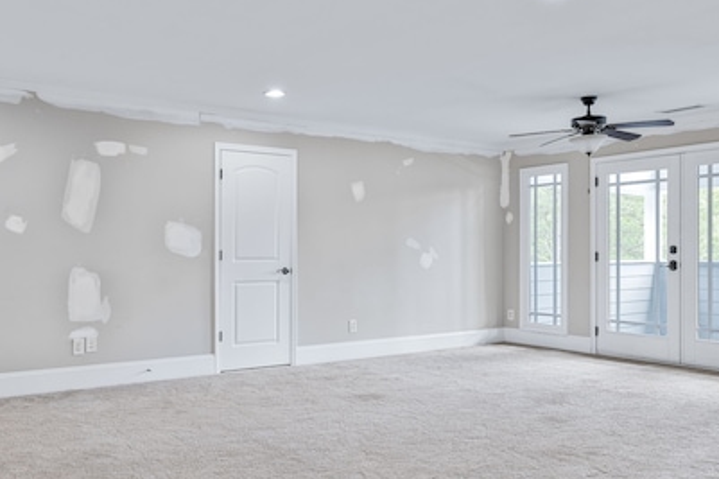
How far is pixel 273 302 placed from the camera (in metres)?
6.33

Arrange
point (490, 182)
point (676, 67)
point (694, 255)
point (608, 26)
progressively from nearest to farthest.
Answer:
1. point (608, 26)
2. point (676, 67)
3. point (694, 255)
4. point (490, 182)

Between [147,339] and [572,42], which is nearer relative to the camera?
[572,42]

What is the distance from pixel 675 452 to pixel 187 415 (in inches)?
113

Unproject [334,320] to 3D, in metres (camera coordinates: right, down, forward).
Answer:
(-0.26, 0.81, 6.80)

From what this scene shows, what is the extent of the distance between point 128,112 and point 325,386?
274 centimetres

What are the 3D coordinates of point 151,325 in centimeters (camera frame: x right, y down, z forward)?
(-173, 72, 556)

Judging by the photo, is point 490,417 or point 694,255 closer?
point 490,417

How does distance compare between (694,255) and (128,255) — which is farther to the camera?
(694,255)

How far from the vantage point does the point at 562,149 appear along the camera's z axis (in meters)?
7.82

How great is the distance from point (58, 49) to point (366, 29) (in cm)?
192

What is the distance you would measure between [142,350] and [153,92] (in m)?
2.09

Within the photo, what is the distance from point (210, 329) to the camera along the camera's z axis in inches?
233

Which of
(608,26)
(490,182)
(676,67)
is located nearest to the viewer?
(608,26)

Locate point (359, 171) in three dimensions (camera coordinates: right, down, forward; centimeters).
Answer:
(-1, -69, 706)

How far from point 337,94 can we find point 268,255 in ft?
5.44

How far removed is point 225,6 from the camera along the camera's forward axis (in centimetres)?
355

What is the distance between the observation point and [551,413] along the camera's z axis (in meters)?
4.64

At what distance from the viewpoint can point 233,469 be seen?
130 inches

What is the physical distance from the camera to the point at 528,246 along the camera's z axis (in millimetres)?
8135

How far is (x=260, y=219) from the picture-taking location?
6.29 metres

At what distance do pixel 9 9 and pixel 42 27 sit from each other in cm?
29

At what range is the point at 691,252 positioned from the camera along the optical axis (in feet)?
21.8
